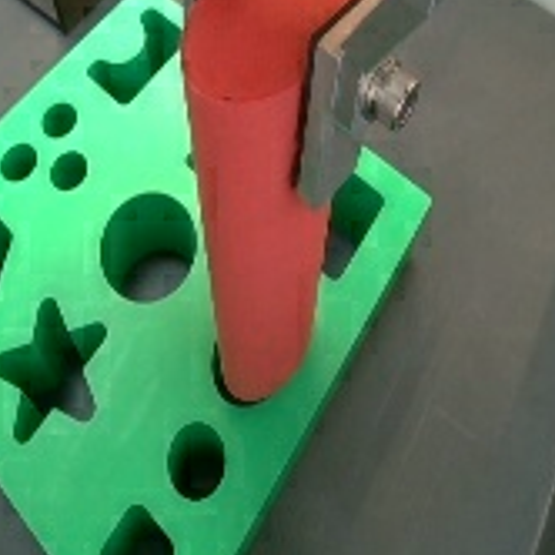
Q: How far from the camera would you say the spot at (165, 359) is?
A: ~26.1cm.
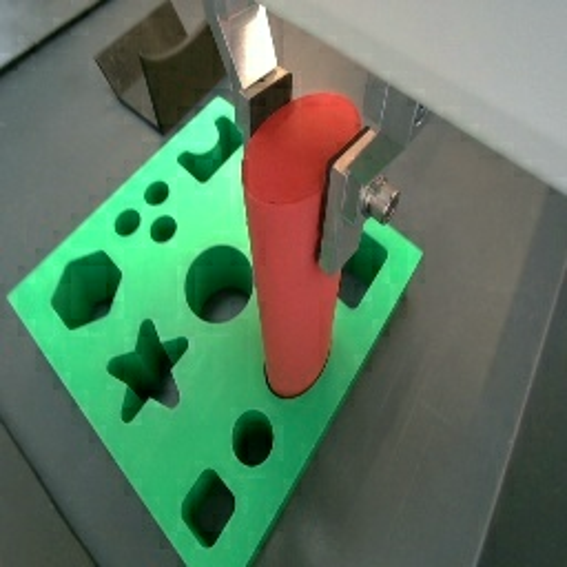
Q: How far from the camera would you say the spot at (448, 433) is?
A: ~27.0cm.
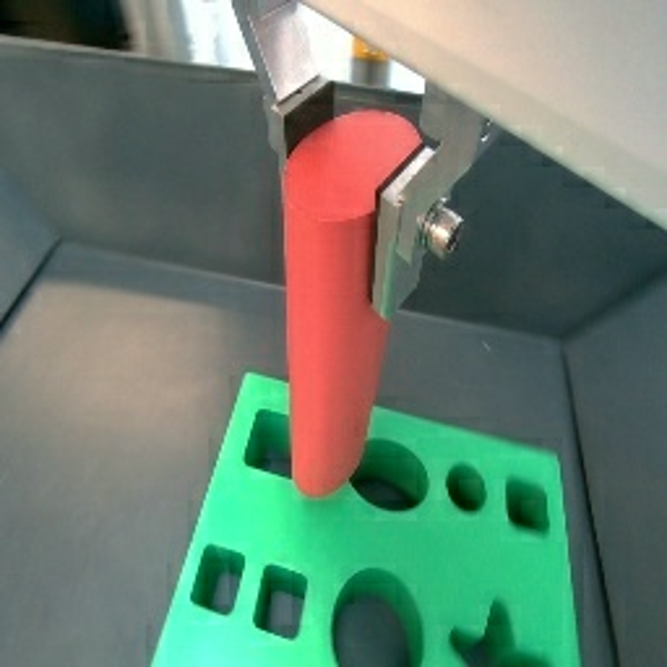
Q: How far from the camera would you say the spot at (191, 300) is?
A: ~41.1cm.
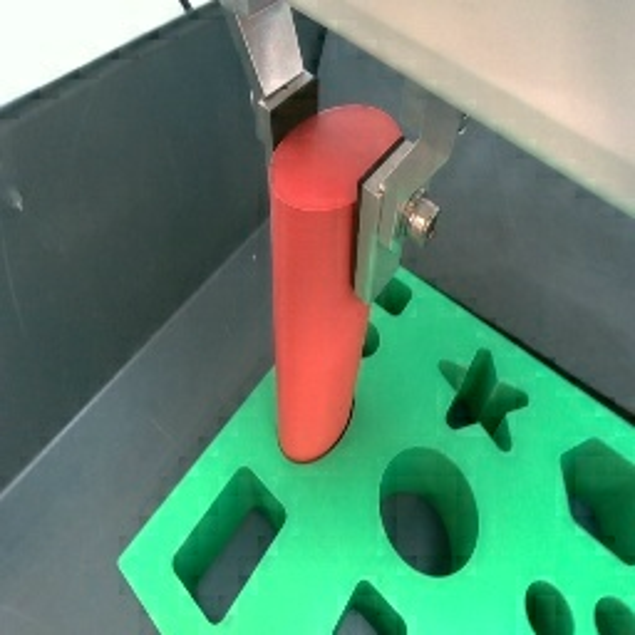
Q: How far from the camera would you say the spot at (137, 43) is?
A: ~26.8cm.
